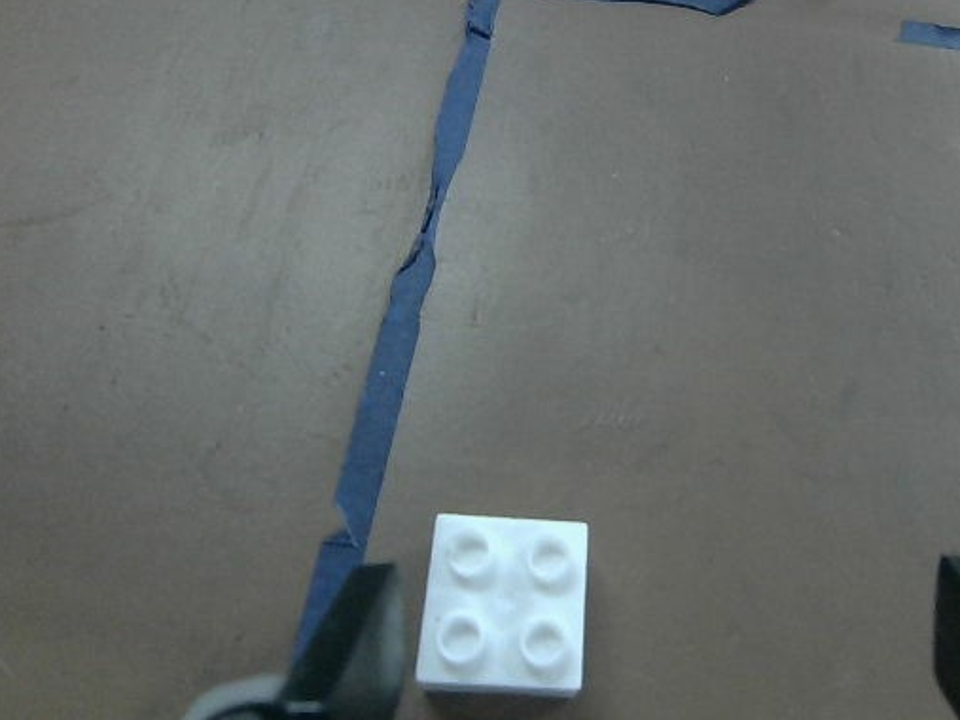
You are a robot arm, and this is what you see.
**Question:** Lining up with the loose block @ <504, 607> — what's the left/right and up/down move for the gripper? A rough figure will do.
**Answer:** Roughly 3 centimeters left and 1 centimeter down.

